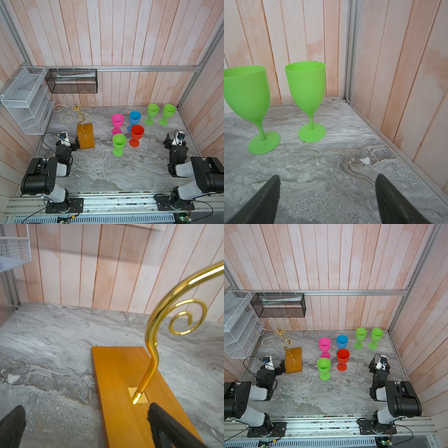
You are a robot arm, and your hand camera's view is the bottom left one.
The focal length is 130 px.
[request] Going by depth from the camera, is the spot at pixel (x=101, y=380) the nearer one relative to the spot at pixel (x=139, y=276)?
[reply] yes
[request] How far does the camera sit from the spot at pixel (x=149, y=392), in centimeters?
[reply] 21.5 cm.
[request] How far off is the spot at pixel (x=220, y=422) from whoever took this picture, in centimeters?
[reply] 22.8 cm.
